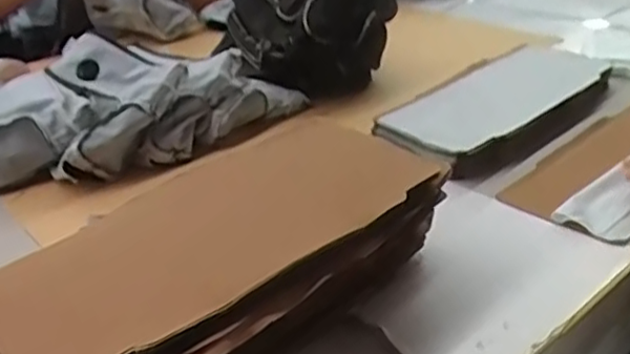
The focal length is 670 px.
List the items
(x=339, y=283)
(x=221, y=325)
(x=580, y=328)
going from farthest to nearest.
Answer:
(x=580, y=328) > (x=339, y=283) > (x=221, y=325)

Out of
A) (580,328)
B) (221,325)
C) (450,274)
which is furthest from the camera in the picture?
(450,274)

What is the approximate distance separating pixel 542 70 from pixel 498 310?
0.576 meters

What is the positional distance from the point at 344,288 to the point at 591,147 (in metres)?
0.547

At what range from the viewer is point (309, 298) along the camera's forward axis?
0.561 m

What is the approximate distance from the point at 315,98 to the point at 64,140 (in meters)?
0.454

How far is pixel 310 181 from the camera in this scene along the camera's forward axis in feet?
2.407

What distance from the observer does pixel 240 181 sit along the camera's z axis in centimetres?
66.8

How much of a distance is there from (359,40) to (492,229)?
1.511 ft

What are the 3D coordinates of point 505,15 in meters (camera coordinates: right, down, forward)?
(0.399, -0.339, 1.411)

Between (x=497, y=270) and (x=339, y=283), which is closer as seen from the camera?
(x=339, y=283)

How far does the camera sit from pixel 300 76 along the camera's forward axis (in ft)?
3.898

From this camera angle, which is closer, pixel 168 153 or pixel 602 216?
pixel 602 216

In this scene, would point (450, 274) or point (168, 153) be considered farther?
point (168, 153)

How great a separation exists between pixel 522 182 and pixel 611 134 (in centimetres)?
19.5

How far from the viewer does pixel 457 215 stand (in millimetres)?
850

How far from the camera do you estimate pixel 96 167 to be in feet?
3.150

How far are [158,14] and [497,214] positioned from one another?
1.152 m

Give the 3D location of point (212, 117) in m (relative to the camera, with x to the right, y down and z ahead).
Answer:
(-0.159, -0.093, 1.031)

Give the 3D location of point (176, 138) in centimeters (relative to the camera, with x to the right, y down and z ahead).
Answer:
(-21.4, -6.0, 102.6)

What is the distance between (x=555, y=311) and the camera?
677 mm

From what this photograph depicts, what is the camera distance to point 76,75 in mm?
1055

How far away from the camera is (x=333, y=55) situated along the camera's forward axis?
117.2 cm
